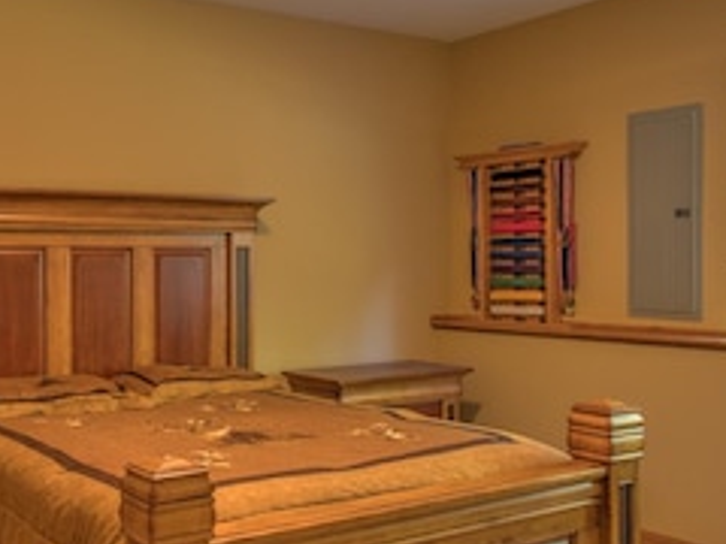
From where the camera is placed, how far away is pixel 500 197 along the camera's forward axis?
4.96 meters

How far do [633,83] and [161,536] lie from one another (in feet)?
11.0

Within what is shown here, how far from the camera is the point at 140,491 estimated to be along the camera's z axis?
5.80 ft

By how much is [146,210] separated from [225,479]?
1.92 meters

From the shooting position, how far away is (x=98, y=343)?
3749 millimetres

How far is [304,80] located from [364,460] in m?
2.66

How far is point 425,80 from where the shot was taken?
516 centimetres

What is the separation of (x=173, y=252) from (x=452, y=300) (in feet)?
6.07

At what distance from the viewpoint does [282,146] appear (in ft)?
15.0

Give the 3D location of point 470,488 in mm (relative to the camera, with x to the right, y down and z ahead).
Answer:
(252, 540, 2323)

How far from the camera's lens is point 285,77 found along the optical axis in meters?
4.57

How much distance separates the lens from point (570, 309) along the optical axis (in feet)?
15.3

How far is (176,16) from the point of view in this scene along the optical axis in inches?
163

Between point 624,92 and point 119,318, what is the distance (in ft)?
8.30

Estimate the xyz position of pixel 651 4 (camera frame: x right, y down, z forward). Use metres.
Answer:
(1.26, -1.20, 4.28)

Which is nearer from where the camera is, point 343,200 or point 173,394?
point 173,394

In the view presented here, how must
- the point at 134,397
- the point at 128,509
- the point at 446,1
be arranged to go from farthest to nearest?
the point at 446,1
the point at 134,397
the point at 128,509

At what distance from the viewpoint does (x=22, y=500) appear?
2392 millimetres

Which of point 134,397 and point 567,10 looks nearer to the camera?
point 134,397

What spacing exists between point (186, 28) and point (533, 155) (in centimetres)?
186

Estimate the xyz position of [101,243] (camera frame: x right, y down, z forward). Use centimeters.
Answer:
(-113, -12, 375)

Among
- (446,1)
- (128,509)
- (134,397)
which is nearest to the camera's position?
(128,509)
